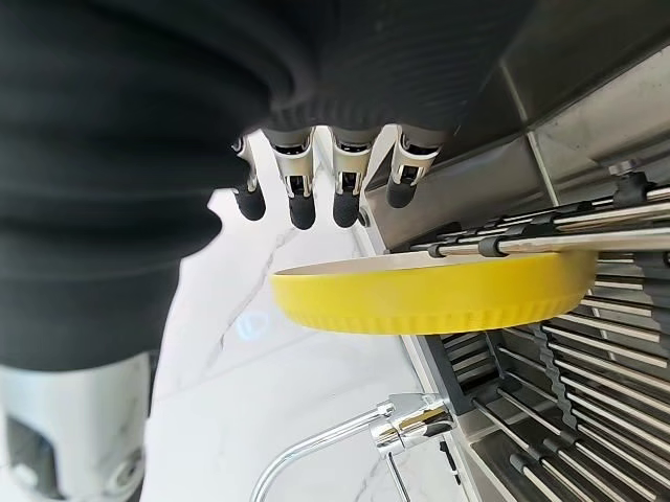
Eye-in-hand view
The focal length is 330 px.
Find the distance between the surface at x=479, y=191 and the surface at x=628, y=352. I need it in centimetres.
22.5

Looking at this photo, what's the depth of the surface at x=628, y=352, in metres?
0.198

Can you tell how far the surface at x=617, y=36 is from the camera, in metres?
0.199

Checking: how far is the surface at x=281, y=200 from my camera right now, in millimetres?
522

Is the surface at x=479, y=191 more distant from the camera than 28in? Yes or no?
No

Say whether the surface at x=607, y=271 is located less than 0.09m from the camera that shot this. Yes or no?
No

